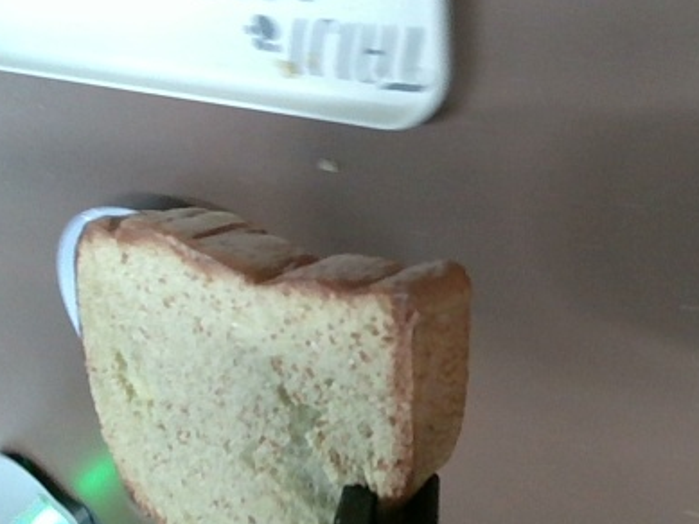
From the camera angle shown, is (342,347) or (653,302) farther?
(653,302)

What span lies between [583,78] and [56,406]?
664mm

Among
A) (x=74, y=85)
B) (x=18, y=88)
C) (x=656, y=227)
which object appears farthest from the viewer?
(x=18, y=88)

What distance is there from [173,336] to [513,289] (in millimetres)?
216

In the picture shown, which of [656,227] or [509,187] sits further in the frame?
[509,187]

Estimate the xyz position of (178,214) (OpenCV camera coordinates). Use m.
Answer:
(-0.045, -0.013, 0.193)

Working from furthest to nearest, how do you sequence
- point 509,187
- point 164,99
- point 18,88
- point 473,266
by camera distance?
point 18,88, point 164,99, point 473,266, point 509,187

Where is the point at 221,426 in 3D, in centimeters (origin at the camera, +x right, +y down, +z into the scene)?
(-3.2, 4.1, 18.1)

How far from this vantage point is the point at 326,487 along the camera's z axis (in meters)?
0.157

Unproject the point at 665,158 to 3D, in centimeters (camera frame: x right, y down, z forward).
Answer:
(13.4, -4.4, 27.9)

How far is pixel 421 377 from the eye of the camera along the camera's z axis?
0.138 m

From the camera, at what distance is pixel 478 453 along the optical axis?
0.435 metres

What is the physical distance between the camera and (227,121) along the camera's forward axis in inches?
16.37

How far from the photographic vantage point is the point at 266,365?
16.2 centimetres

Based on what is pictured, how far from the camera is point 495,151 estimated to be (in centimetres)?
32.5

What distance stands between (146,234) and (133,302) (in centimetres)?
2.2

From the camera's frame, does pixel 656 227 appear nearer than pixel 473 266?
Yes

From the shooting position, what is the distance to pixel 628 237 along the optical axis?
306 millimetres

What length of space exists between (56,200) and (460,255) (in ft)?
1.128

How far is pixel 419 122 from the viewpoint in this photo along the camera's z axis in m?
0.342

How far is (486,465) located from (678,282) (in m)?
0.192

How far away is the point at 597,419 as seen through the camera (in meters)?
0.367

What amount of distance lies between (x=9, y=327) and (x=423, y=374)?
68.3 cm
